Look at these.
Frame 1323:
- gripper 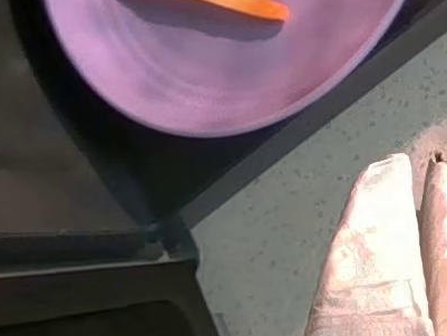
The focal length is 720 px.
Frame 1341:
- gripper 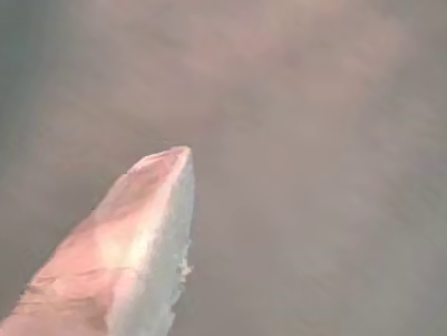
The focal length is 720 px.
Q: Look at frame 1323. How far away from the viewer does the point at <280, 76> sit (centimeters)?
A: 31.2 cm.
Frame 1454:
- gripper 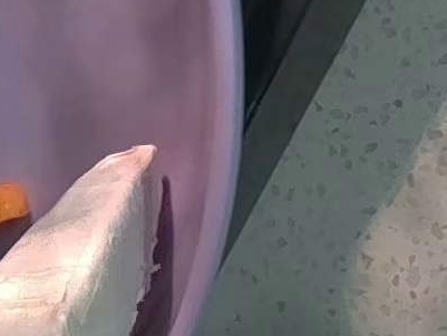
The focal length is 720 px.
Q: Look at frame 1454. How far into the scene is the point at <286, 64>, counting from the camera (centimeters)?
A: 13.5 cm.
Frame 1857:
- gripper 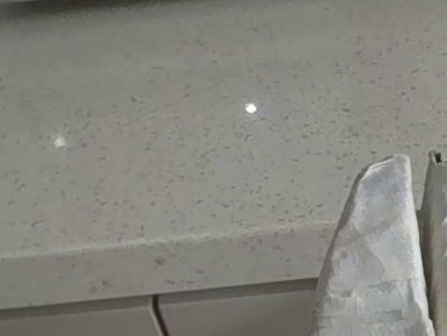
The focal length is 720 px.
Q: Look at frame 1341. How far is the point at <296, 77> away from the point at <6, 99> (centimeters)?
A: 12.2 cm.
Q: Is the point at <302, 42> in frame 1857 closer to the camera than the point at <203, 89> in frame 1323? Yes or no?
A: No.
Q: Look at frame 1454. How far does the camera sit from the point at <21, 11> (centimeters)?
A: 14.2 cm.
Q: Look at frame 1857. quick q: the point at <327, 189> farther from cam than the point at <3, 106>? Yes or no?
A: No.
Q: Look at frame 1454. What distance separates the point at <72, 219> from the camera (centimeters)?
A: 10.6 cm.
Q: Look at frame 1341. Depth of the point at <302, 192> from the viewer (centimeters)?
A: 28.0 cm.
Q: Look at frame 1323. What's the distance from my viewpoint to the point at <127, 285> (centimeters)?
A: 35.5 cm.
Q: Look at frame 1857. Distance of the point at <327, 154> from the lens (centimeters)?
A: 37.9 cm.
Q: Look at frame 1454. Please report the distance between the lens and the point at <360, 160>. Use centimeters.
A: 18.7 cm.
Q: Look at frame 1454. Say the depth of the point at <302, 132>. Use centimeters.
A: 19.5 cm.
